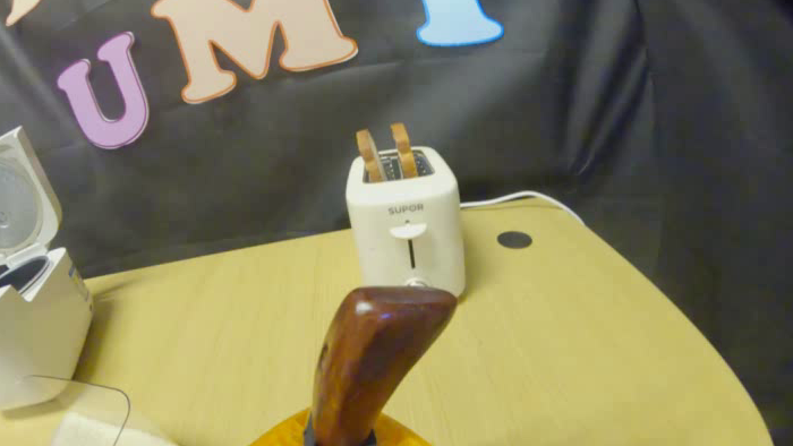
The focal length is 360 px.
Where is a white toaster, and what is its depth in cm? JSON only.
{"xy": [406, 212], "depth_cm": 37.4}
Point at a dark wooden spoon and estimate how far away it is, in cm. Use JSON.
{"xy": [369, 359], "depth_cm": 8.4}
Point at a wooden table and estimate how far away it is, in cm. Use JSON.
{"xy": [613, 382], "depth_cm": 27.4}
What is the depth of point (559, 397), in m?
0.282
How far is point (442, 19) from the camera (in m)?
0.520
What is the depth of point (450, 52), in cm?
56.0
